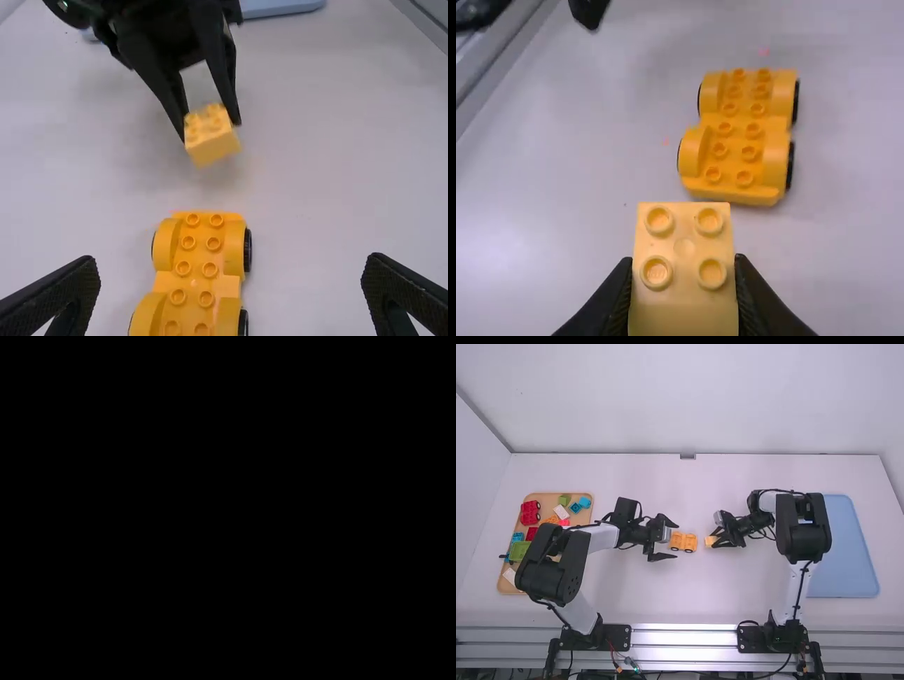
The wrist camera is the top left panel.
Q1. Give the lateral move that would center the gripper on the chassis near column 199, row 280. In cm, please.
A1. 1.8 to the left

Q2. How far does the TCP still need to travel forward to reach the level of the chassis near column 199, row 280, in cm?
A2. 4.3

